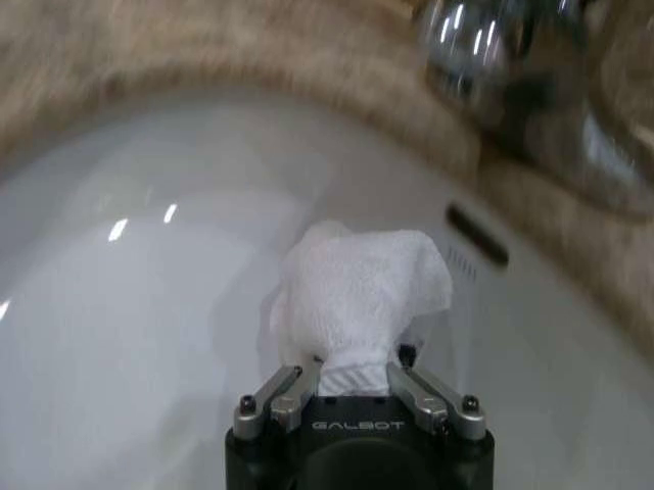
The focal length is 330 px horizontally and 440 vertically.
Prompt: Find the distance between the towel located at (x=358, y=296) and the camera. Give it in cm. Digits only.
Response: 17.5

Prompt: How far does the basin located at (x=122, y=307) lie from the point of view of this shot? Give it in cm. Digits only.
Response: 25.5

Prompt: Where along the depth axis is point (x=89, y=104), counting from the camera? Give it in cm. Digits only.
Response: 24.6

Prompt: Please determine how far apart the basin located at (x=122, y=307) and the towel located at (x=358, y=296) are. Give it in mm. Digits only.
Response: 194

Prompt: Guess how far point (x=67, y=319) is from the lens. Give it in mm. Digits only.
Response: 237

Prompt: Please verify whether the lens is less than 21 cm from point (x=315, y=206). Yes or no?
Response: No.

